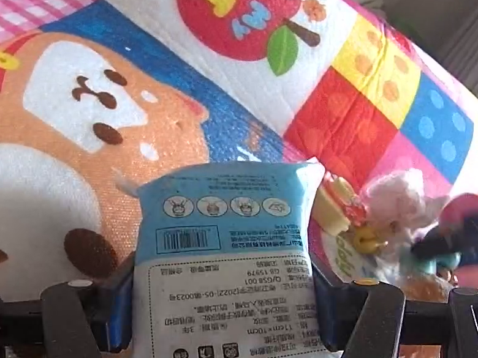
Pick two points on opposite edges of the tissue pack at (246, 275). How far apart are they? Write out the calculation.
Actual span ≈ 4.5 cm
Edge pixels: (134, 270), (312, 278)
Span in the image = √((312 − 134)² + (278 − 270)²) = 178 px
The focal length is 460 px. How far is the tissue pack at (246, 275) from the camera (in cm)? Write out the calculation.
Depth = focal length × actual span ÷ span in the image = 460 × 4.5 ÷ 178 = 11.6 cm
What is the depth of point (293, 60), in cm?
40.9
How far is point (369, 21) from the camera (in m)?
0.47
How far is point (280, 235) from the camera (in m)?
0.12
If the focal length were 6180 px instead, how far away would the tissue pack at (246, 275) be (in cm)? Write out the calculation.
Depth = focal length × actual span ÷ span in the image = 6180 × 4.5 ÷ 178 = 156.2 cm
